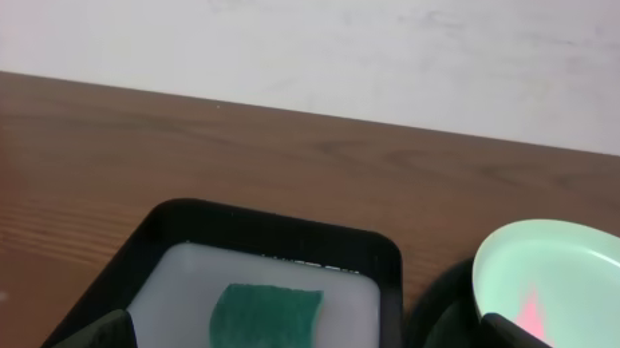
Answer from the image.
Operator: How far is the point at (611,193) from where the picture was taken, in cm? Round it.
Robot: Depth: 51 cm.
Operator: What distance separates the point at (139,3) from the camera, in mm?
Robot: It's roughly 565 mm from the lens.
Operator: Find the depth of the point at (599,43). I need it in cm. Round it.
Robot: Looks like 53 cm.
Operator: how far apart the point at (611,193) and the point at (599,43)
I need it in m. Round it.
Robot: I get 0.18 m.
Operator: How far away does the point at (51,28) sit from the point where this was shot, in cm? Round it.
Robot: Looks like 60 cm.
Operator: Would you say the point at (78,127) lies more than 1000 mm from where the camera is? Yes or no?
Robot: no
